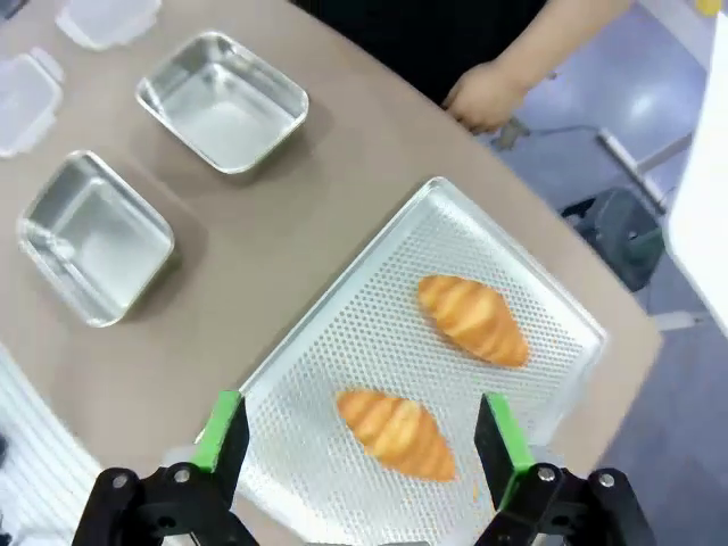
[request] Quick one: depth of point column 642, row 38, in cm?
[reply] 186.9 cm.
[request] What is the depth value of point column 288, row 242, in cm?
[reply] 43.4 cm.
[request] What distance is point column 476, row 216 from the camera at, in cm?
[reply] 46.3 cm.
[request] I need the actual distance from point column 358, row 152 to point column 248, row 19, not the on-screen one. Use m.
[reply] 0.264 m.
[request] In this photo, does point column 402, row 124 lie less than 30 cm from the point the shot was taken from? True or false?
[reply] False.
